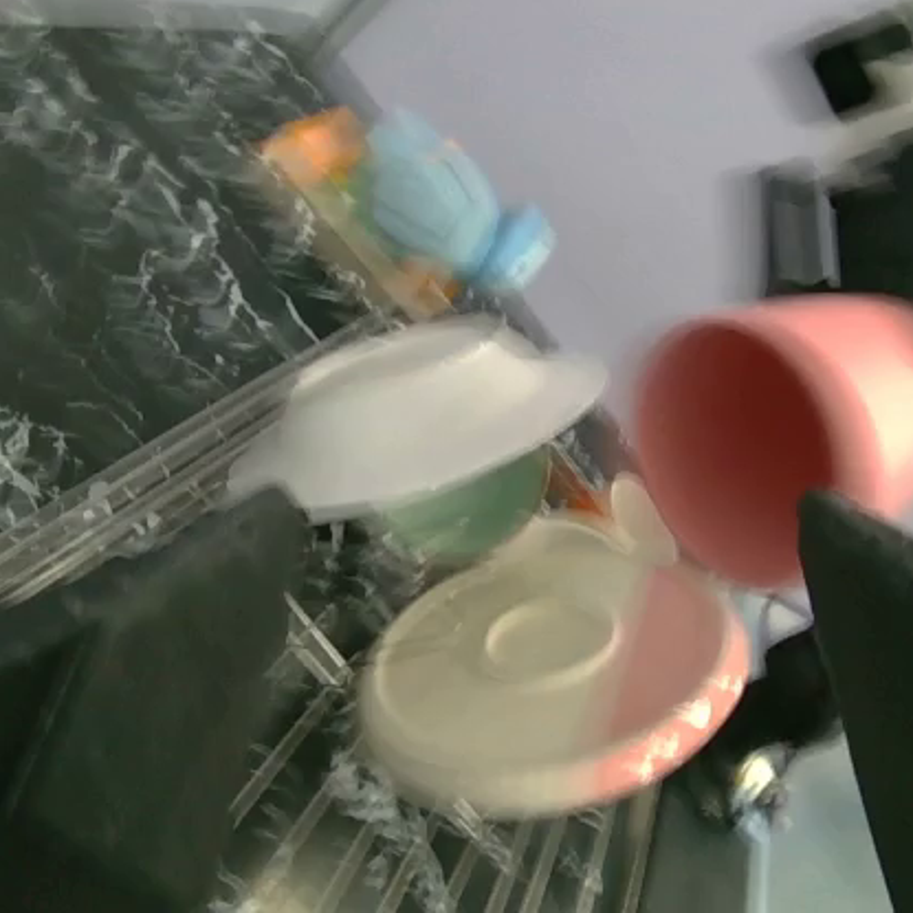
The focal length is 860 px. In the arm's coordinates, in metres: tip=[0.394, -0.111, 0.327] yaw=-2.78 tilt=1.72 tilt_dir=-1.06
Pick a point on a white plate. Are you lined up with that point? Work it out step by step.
White plate: pixel (419, 408)
Where the gripper would land if lowered straight down: left of the picture
Offset right in the picture ≈ 0.069 m
Offset up in the picture ≈ 0.230 m
Picture right, in the arm's axes = (cos(yaw), sin(yaw)) = (cos(-2.78), sin(-2.78)) = (-0.935, -0.354)
Picture up, in the arm's axes = (-sin(yaw), cos(yaw)) = (0.354, -0.935)
Move = offset right × picture right + offset up × picture up = 0.069 × (-0.935, -0.354) + 0.230 × (0.354, -0.935) = (0.017, -0.239) m
Target = tip + move = (0.394, -0.111) + (0.017, -0.239) = (0.411, -0.350) m
Length of the move = √(0.017² + (-0.239)²) = 0.240 m
Lined up (within 0.02 m)? 0.240 ≥ 0.02, so no
